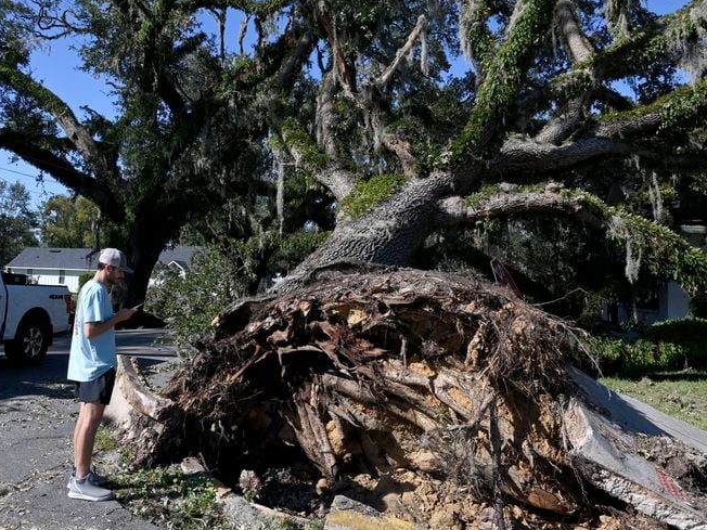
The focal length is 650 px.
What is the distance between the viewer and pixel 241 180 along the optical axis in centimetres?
1993

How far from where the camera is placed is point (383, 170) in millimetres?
14976

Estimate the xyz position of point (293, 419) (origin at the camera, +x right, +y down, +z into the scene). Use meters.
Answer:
(-0.56, 1.43, 5.99)

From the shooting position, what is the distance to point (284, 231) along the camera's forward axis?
1901cm

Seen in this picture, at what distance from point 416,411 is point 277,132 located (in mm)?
10599

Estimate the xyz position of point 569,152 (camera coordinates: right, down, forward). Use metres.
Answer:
(4.39, -2.29, 13.28)

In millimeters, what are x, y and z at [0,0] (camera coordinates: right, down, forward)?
(-11123, -8341, 20086)

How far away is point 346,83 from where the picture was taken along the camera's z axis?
1379cm

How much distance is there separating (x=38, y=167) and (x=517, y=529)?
19.5 metres

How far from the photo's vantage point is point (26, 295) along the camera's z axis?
10379mm

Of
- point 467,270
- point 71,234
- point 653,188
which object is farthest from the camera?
point 71,234

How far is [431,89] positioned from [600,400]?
44.9ft

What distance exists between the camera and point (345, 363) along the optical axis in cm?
566

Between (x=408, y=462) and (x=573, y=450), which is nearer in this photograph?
(x=573, y=450)

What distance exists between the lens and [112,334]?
482cm

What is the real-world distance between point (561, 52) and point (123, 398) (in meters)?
14.9

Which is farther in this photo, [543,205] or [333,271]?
[543,205]

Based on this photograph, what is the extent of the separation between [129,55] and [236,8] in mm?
3334

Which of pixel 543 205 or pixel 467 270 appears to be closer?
pixel 467 270

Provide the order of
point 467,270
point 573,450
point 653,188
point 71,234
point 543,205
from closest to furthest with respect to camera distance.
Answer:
1. point 573,450
2. point 467,270
3. point 543,205
4. point 653,188
5. point 71,234

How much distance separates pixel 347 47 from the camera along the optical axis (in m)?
15.5

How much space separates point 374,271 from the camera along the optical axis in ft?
18.9

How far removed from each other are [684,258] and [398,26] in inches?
395
